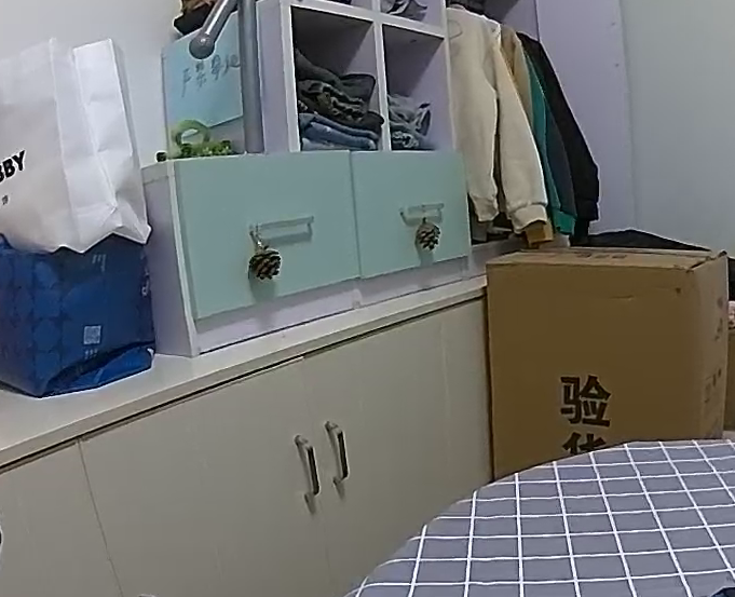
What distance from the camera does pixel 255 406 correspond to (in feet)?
3.048

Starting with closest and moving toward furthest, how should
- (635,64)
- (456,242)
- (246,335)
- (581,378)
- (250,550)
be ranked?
(250,550) < (246,335) < (581,378) < (456,242) < (635,64)

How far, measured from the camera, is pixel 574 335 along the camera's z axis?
1248 mm

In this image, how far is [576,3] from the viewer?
1.759 metres

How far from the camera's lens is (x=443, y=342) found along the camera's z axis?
1.285 meters

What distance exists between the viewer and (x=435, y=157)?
141.1cm

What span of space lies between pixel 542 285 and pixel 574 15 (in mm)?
986

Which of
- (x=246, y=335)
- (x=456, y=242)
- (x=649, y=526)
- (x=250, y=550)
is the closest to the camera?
(x=649, y=526)

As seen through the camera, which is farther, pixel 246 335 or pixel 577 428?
pixel 577 428

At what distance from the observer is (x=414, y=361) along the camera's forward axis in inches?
47.92

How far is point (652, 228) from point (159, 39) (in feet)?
4.586

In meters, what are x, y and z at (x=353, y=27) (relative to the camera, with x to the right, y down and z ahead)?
(-0.039, -0.558, 1.289)

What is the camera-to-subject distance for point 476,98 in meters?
1.484

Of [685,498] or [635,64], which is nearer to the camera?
[685,498]

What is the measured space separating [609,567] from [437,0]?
1.379 meters

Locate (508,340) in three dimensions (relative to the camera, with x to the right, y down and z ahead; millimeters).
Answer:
(289, 83, 1341)

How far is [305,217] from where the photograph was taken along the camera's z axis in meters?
1.141

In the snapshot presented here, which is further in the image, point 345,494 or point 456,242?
point 456,242

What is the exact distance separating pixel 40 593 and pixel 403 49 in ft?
4.294

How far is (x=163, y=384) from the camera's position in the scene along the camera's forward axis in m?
0.847

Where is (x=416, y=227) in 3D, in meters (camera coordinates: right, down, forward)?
(0.097, -0.147, 1.361)

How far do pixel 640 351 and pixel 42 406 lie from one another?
101.5 centimetres

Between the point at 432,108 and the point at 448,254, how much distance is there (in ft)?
1.169
